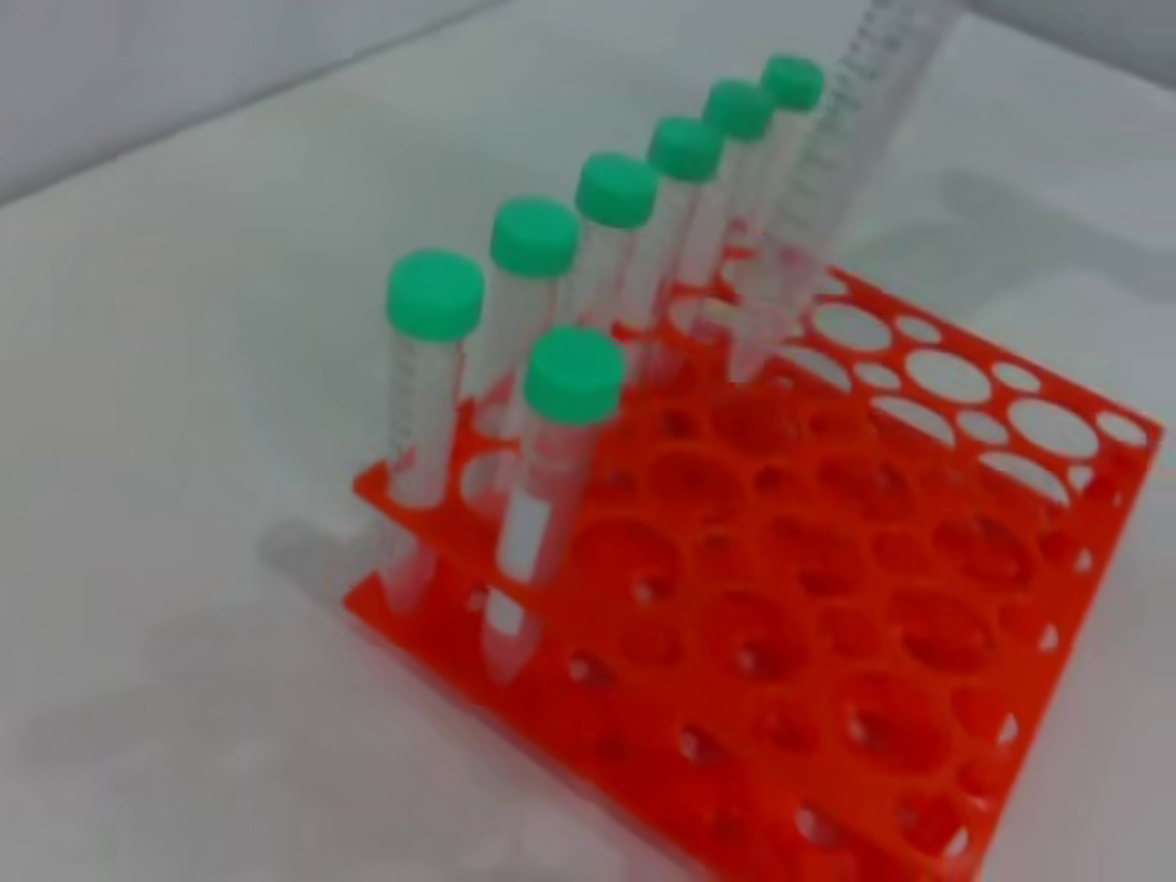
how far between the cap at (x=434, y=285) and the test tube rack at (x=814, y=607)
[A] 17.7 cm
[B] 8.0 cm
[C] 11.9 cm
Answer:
[C]
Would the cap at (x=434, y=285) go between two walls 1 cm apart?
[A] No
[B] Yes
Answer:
[A]
